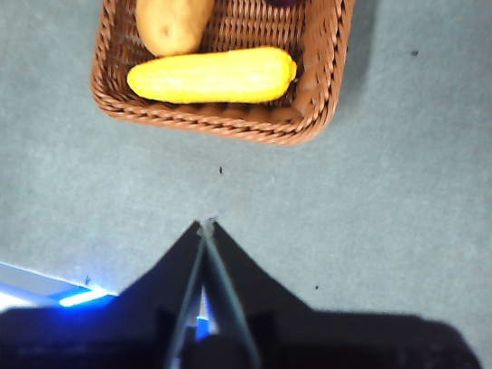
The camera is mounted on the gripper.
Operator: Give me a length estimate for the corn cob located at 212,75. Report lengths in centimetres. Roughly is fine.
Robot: 13 centimetres
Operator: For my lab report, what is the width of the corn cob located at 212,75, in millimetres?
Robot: 38 millimetres
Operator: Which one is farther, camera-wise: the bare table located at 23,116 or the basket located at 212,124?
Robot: the bare table
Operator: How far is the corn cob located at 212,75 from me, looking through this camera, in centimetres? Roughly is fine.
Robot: 31 centimetres
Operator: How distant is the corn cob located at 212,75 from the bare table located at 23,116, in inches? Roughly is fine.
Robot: 9 inches
